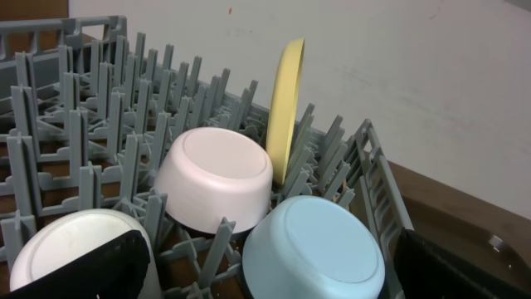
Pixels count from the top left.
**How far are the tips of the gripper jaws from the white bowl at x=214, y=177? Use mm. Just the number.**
136

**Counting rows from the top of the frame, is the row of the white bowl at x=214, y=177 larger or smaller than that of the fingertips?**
Smaller

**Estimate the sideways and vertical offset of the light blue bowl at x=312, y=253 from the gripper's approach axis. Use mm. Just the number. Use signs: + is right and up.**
[33, -79]

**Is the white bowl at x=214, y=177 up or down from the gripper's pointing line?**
down

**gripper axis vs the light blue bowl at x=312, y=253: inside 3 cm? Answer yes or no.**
No

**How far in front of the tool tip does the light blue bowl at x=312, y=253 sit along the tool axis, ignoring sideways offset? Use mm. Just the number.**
69

